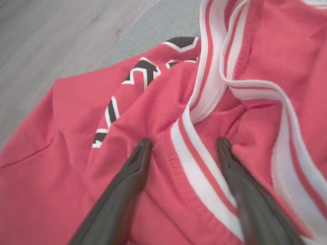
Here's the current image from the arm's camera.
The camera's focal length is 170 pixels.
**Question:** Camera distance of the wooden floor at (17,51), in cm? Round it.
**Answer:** Roughly 84 cm.

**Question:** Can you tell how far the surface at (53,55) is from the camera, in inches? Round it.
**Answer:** Roughly 31 in.

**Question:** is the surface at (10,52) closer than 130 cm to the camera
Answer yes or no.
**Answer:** Yes.

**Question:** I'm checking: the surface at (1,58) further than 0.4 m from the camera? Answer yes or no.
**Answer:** Yes.

